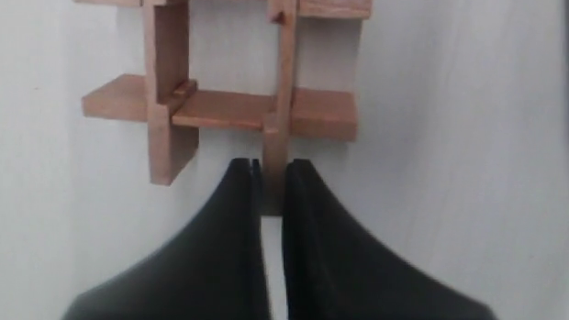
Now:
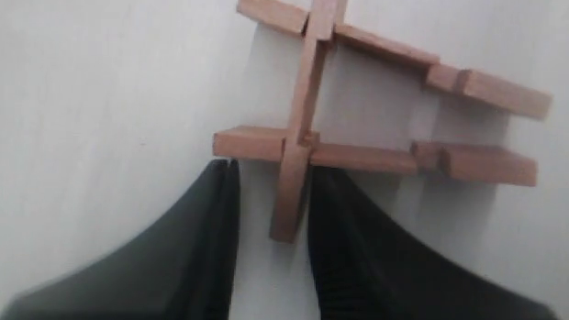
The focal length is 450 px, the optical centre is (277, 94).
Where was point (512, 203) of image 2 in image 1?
[368, 94]
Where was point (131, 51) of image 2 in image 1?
out of view
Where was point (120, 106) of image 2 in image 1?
[3, 64]
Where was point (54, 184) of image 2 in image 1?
out of view
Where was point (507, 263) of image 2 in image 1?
[370, 144]
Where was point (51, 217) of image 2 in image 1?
out of view
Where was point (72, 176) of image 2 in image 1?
out of view
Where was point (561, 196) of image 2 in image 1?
[407, 82]
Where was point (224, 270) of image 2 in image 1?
on the gripper
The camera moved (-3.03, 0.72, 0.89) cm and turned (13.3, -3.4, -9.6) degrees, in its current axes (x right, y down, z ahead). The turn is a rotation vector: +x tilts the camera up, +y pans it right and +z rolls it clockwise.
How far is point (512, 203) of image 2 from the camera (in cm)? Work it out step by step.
In image 1: (368, 94)
Lens distortion: small
With the camera's turn undone = (368, 94) rotated by (-13.3, 3.4, 9.6) degrees = (389, 219)
Disparity in x = 389 - 512 = -123 px
Pixels from centre = 389 - 277 = 112 px
Depth = (focal length · move right - pixels from centre · move ahead) / disparity = (450 · (-3.03) - 112 · 0.89) / (-123) = (-1363.5 - 99.68) / (-123) = -1463.18 / (-123) = 11.9 cm
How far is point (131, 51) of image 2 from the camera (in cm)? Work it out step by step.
In image 1: out of view, so can't triangulate
Depth by eye ≈ 14.3 cm
